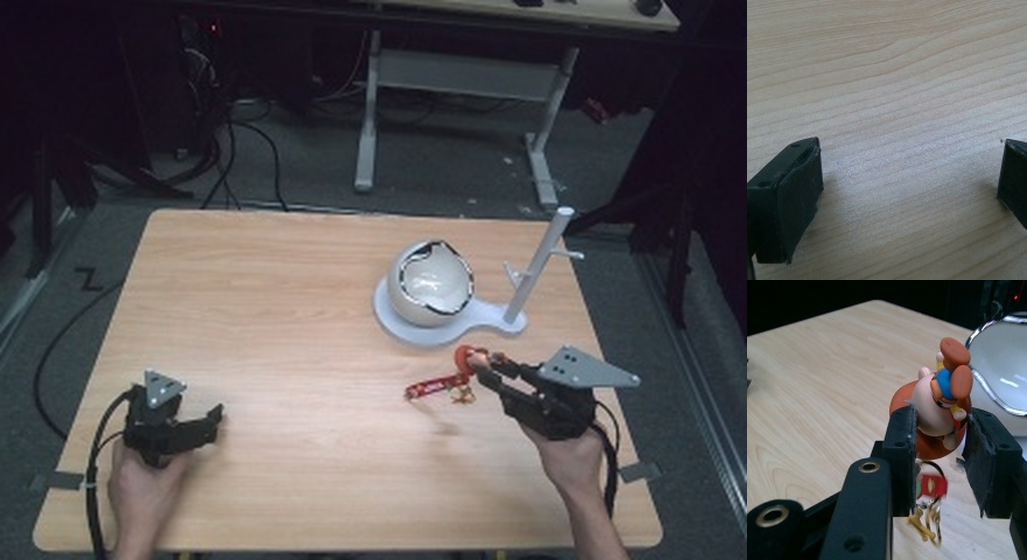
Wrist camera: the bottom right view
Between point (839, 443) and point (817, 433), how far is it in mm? Approximately 36 millimeters.
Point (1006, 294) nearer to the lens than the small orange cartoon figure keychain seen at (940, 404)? No.
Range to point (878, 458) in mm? Approximately 75 millimeters.
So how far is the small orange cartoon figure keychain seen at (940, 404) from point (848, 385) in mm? Approximately 317 millimeters.
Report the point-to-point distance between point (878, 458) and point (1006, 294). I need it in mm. Approximately 1997 millimeters.
